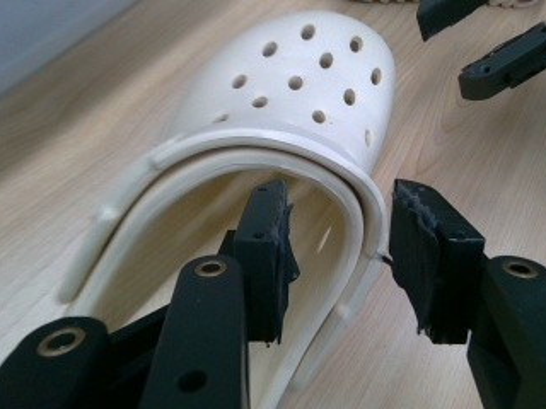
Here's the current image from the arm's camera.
Input: What depth does the camera see pixel (543,72) at? [cm] Roughly is fine. Digits only.
Output: 31
Input: What depth does the camera see pixel (55,229) at? [cm] Roughly is fine. Digits only.
Output: 18
Input: What depth does the camera see pixel (48,385) at? [cm] Roughly is fine. Digits only.
Output: 5
Input: What depth does the camera see pixel (162,282) at? [cm] Roughly is fine. Digits only.
Output: 17
